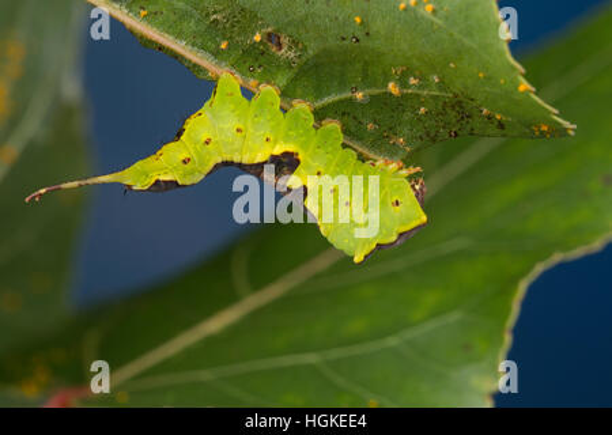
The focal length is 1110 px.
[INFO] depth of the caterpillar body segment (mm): 78
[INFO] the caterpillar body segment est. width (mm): 6
